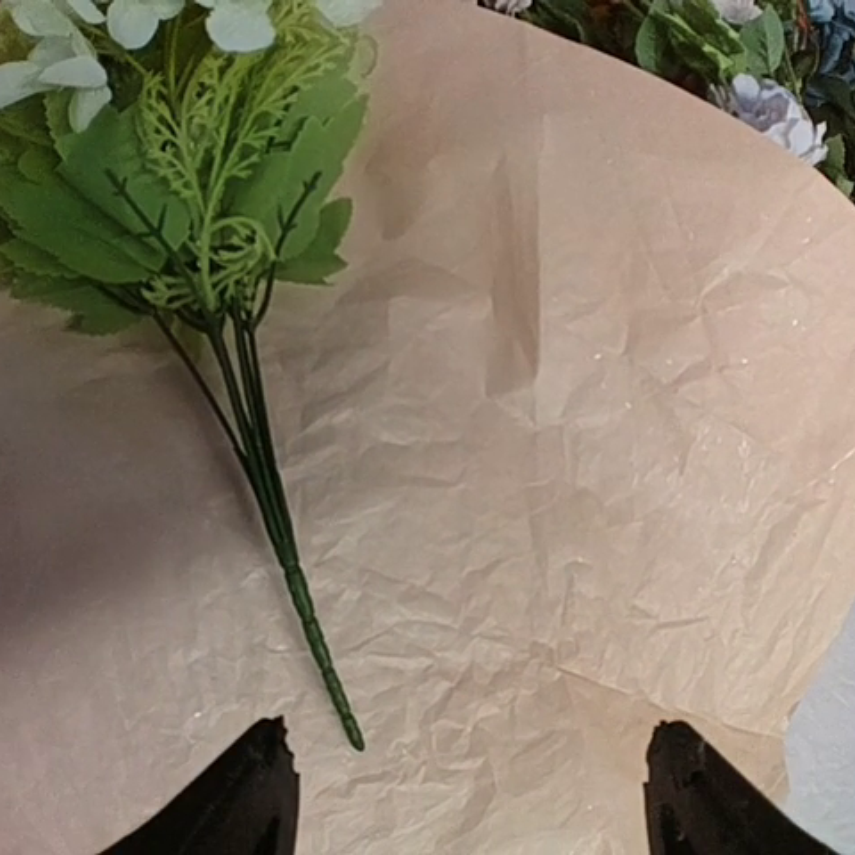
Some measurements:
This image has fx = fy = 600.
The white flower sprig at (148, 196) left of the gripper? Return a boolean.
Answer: True
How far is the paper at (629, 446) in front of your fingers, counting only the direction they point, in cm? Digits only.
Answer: 17.8
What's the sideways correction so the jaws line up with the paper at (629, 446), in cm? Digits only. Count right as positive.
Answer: 7.1
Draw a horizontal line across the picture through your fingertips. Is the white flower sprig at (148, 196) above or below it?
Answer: Above
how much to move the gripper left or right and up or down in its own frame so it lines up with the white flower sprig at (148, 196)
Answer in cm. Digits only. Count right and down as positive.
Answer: (-9.4, -9.2)
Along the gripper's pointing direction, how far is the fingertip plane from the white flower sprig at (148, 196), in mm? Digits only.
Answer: 99
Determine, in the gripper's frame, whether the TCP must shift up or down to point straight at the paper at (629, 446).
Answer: down
